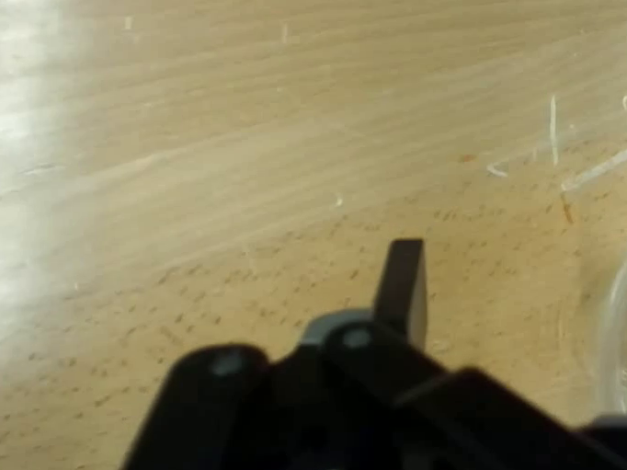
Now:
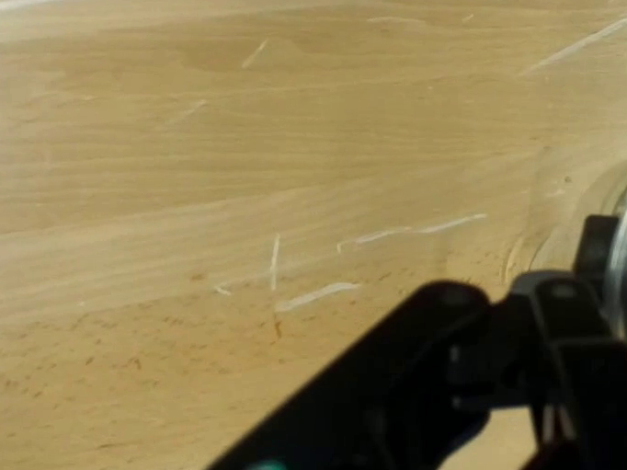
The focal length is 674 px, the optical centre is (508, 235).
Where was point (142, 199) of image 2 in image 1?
[394, 70]
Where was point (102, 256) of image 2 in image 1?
[355, 142]
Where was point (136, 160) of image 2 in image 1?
[381, 26]
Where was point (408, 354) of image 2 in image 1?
on the gripper
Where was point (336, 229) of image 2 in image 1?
[620, 82]
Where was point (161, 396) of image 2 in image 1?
[442, 307]
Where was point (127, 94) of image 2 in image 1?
out of view
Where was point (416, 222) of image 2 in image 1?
out of view
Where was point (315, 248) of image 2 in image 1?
[599, 108]
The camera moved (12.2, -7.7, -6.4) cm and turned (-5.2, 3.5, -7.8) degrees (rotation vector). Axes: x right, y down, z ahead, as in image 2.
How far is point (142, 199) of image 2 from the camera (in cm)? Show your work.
Match in image 1: (394, 70)
Lens distortion: small
With the camera's turn undone = (394, 70) rotated by (5.2, -3.5, 7.8) degrees = (376, -16)
Parallax in x = 376 - 142 = 234 px
Pixels from centre = 376 - 508 = -132 px
Depth = (focal length * move right - pixels from centre * move ahead) / parallax = (674 * 12.2 - (-132) * (-6.4)) / 234 = (8222.8 - 844.8) / 234 = 7378 / 234 = 31.5 cm
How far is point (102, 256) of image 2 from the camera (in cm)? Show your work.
Match in image 1: (355, 142)
Lens distortion: small
With the camera's turn undone = (355, 142) rotated by (5.2, -3.5, 7.8) degrees = (327, 53)
Parallax in x = 327 - 102 = 225 px
Pixels from centre = 327 - 508 = -181 px
Depth = (focal length * move right - pixels from centre * move ahead) / parallax = (674 * 12.2 - (-181) * (-6.4)) / 225 = (8222.8 - 1158.4) / 225 = 7064.4 / 225 = 31.4 cm
